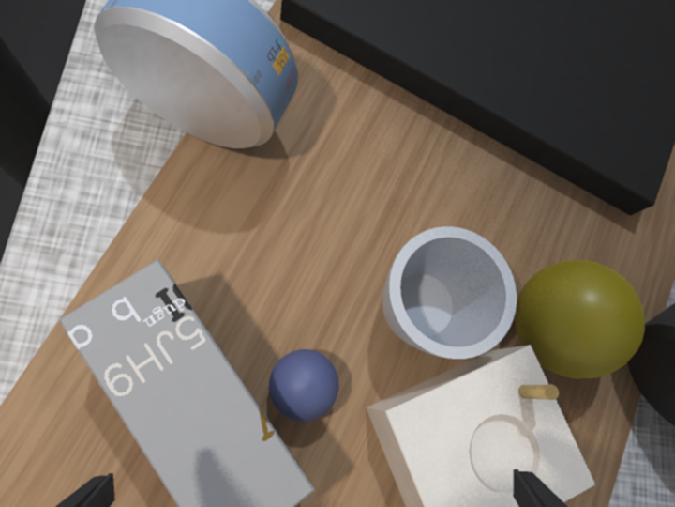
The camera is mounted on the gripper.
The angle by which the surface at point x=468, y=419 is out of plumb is 90°.
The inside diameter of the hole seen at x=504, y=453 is 3.2 centimeters.
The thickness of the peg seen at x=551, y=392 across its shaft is 0.6 centimeters.
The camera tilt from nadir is 17°.
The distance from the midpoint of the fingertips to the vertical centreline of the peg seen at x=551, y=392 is 10.5 centimeters.
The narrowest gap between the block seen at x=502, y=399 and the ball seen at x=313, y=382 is 1.8 centimeters.
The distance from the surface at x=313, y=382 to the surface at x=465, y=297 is 8.9 centimeters.
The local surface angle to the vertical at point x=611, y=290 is 70°.
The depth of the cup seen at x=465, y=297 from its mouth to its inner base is 4.2 centimeters.
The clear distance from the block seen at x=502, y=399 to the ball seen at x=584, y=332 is 0.5 centimeters.
